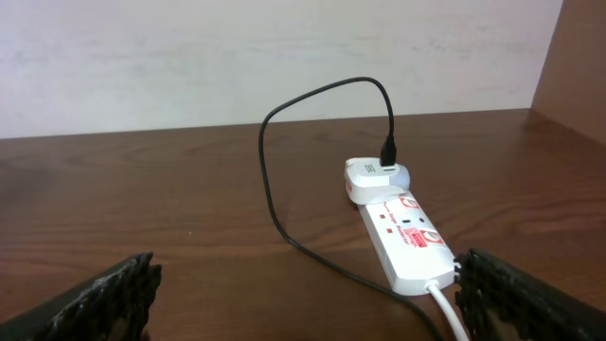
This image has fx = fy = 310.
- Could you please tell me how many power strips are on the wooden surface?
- There is one power strip.
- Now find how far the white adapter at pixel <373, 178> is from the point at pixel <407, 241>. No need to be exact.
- 8 centimeters
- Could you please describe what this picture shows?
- A white power strip lies on a brown wooden surface with a white adapter plugged into one end and a black cable looping out of the adapter, while dark gripper fingers show at the lower edges.
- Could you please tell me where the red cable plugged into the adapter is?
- That cable is black, not red; it loops up and over to the left.
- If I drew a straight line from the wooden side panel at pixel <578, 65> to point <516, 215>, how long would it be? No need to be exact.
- 39 centimeters
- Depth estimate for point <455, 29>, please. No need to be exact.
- 56 centimeters
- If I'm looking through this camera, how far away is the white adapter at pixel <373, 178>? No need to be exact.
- 34 centimeters
